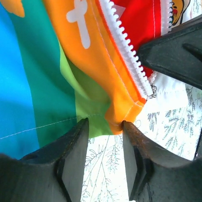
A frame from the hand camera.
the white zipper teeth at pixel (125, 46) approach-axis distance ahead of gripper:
15 mm
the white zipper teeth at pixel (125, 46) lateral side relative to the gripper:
right
